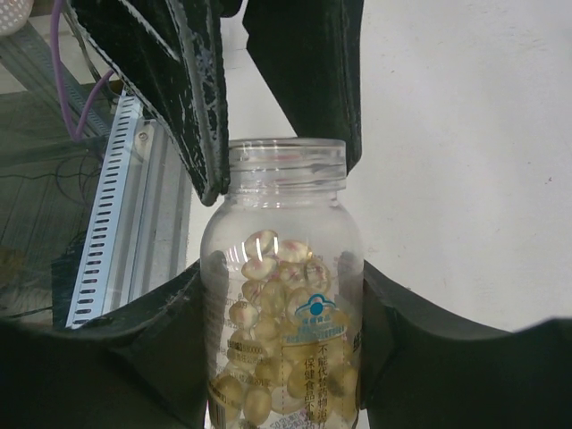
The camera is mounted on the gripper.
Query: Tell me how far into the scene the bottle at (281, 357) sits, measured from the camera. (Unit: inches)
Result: 3.5 in
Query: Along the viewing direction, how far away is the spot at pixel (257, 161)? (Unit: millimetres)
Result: 88 mm
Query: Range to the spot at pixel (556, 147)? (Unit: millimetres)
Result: 400 mm
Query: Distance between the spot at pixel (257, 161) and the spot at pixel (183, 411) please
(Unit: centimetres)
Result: 6.8 cm
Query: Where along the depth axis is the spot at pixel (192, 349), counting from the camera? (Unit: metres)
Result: 0.099 m
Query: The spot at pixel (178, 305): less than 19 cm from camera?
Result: yes
